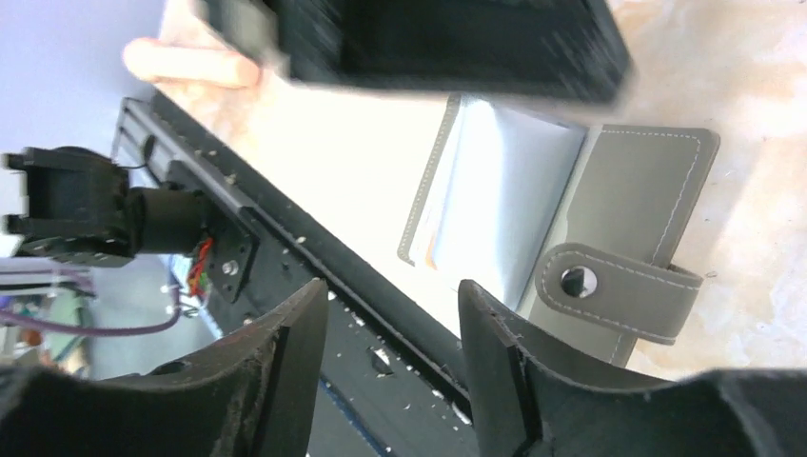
**Question:** My fingers vs the card holder at pixel (626,305): how far apart, left to right? (in inches)
**Answer:** Right by 2.5 inches.

